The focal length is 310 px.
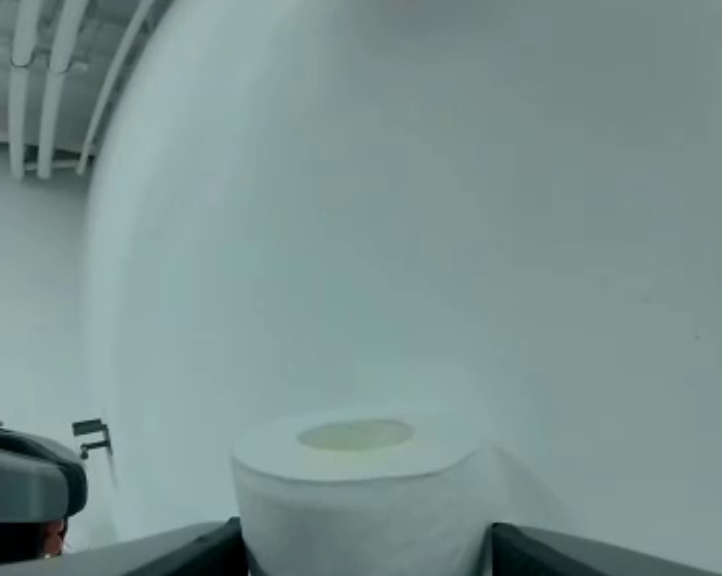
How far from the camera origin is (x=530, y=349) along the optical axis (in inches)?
4.54

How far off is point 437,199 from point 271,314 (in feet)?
0.455

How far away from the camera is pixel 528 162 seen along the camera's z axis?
0.129 meters

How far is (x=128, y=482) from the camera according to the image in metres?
0.567

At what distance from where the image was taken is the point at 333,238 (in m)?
0.194

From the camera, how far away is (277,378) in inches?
8.24

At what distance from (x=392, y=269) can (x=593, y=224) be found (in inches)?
3.70

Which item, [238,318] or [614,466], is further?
[238,318]

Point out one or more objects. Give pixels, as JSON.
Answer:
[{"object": "roll", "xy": [362, 554]}]

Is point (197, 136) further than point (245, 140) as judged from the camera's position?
Yes

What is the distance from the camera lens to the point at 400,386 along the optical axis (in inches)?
5.83

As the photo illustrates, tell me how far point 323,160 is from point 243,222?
0.097 metres

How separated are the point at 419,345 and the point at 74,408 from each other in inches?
79.47

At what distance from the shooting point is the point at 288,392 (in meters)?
0.201

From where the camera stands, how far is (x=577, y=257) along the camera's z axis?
0.363ft

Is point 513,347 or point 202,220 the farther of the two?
point 202,220

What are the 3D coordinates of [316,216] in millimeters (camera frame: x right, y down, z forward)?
(-28, -47, 206)

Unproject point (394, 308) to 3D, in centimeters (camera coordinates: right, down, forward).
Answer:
(1.7, 1.0, 15.9)
